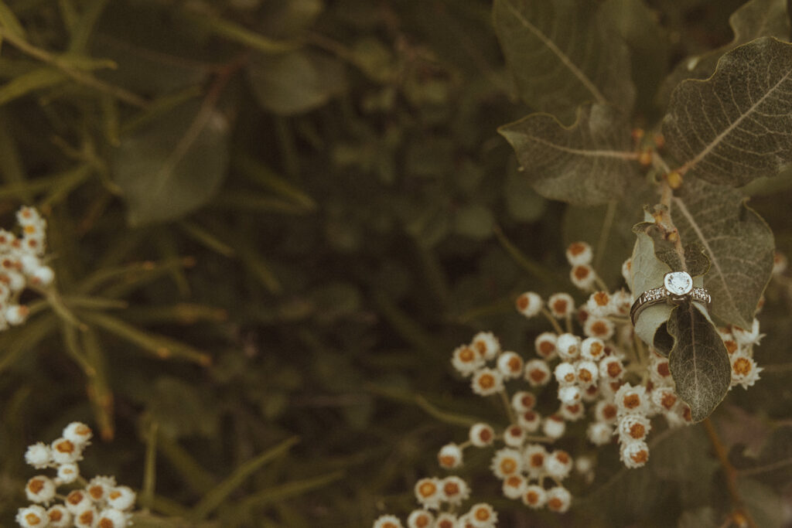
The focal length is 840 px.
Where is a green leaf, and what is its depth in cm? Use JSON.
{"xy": [726, 246], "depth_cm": 21.4}
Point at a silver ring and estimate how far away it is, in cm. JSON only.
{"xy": [670, 294], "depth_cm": 18.4}
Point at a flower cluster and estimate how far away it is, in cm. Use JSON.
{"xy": [581, 388], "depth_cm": 21.9}
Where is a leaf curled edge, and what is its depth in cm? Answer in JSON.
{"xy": [574, 155], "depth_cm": 22.2}
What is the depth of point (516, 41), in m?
0.239
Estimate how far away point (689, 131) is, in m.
0.213
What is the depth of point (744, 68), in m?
0.198
